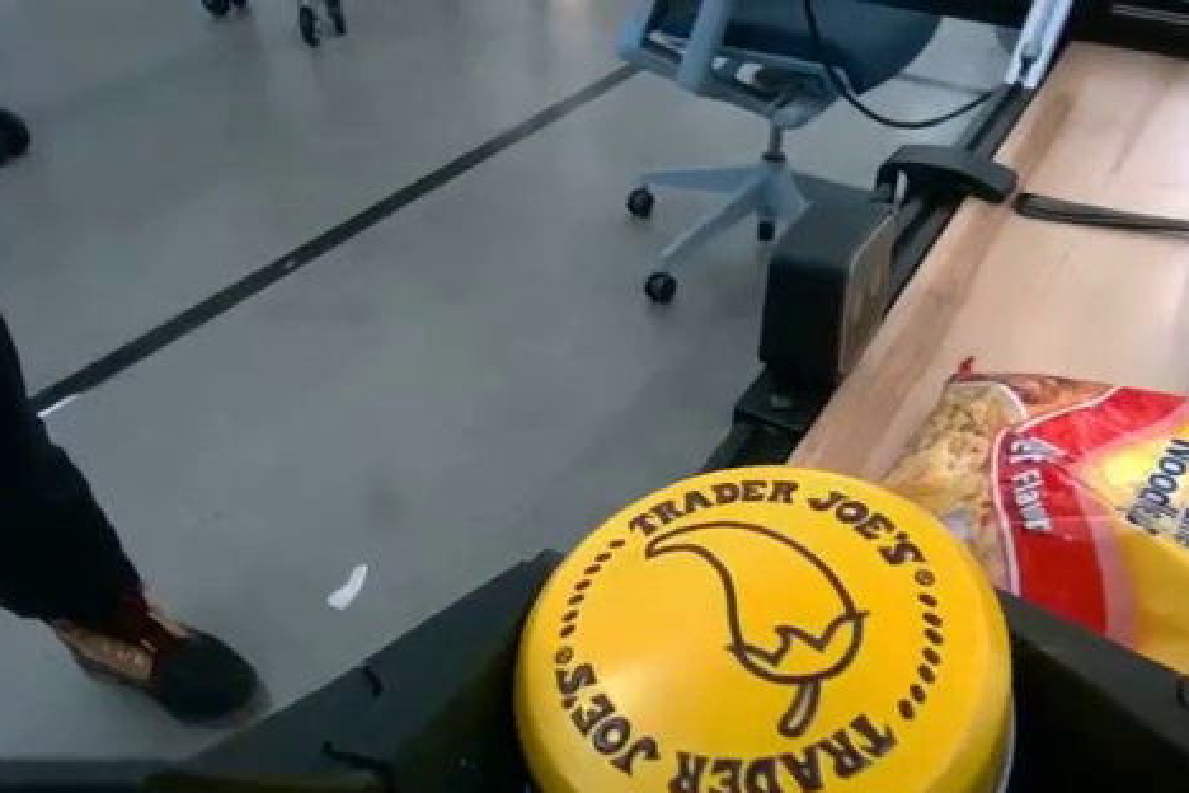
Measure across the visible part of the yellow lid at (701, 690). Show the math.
Actual span ≈ 4.3 cm
Edges: (517, 690), (1007, 690)
Apparent span = 1007 - 517 = 490 px
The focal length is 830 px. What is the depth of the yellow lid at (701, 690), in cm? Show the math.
Depth = focal length * actual span / apparent span = 830 * 4.3 / 490 = 7.3 cm
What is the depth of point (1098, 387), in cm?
21.8
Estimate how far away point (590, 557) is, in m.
0.084
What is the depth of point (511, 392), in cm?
155.7
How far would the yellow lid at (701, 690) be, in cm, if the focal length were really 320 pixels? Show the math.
Depth = focal length * actual span / apparent span = 320 * 4.3 / 490 = 2.8 cm
